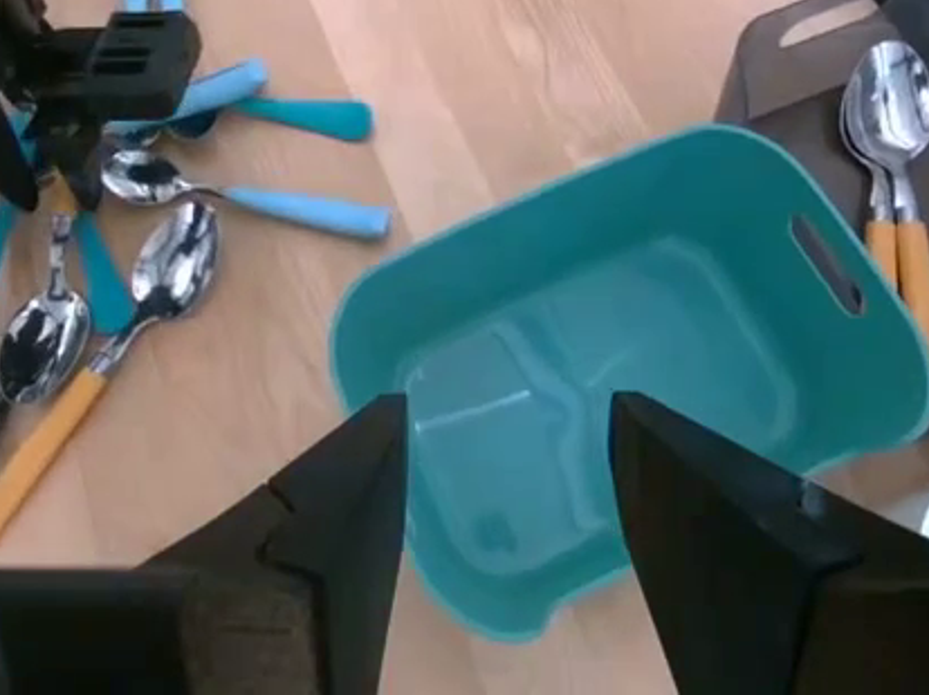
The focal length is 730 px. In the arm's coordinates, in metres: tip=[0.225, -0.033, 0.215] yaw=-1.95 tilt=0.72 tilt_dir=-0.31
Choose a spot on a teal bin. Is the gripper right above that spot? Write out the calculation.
Teal bin: pixel (640, 373)
Where the gripper would land: (488, 518)
Gap right in the image ≈ 0.073 m
Gap up in the image ≈ 0.067 m
Image right, in the arm's axes = (cos(yaw), sin(yaw)) = (cos(-1.95), sin(-1.95)) = (-0.370, -0.929)
Image up, in the arm's axes = (-sin(yaw), cos(yaw)) = (0.929, -0.370)
Move = gap right * image right + gap up * image up = 0.073 * (-0.370, -0.929) + 0.067 * (0.929, -0.370) = (0.035, -0.093) m
Target = tip + move = (0.225, -0.033) + (0.035, -0.093) = (0.260, -0.126) m
Length of the move = sqrt(0.035^2 + (-0.093)^2) = 0.099 m
Lined up (within 0.02 m)? 0.099 >= 0.02, so no
